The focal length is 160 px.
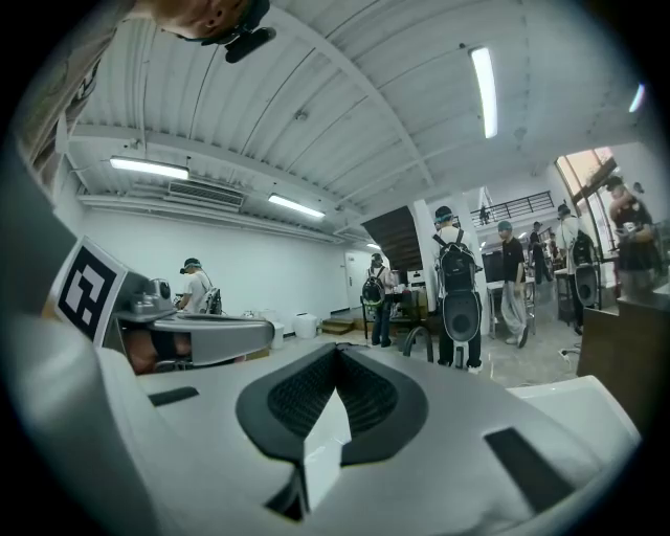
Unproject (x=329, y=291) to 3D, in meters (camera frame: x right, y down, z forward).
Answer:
(-0.168, 0.790, 4.617)

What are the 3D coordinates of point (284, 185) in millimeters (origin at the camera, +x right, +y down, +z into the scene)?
(-888, -1388, 2529)

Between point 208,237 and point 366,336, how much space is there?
368.1 cm

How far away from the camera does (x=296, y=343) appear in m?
2.94

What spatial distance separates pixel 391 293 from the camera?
252.3 cm

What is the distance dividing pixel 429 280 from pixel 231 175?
3.94m

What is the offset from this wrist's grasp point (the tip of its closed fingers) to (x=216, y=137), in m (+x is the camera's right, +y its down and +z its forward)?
(-1.433, -1.599, 1.217)

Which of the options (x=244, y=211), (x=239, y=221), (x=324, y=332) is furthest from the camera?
(x=324, y=332)

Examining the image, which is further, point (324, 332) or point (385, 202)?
point (324, 332)

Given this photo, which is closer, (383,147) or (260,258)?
(383,147)

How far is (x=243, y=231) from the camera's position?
3161 millimetres

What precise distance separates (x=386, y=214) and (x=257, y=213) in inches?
122.38

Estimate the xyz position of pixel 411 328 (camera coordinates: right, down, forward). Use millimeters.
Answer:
(1301, 1071, 2408)

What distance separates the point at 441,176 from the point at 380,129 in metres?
1.64

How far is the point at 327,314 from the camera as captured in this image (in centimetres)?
441.5

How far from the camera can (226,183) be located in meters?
2.12

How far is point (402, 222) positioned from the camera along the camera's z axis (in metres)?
3.77

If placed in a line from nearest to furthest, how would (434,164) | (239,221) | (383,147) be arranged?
1. (383,147)
2. (434,164)
3. (239,221)

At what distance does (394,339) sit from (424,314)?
30.48 inches

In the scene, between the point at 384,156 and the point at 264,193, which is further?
the point at 264,193

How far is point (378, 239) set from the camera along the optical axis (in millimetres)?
4381

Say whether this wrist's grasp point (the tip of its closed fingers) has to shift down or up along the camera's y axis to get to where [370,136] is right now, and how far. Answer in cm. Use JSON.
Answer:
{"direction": "up", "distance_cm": 171.9}

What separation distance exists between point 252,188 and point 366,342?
3.43 meters

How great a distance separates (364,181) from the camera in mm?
2645

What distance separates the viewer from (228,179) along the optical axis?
6.897 ft

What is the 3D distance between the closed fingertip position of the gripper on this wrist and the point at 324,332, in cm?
388.2

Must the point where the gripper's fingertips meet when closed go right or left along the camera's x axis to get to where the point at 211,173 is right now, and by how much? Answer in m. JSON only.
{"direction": "left", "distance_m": 1.890}
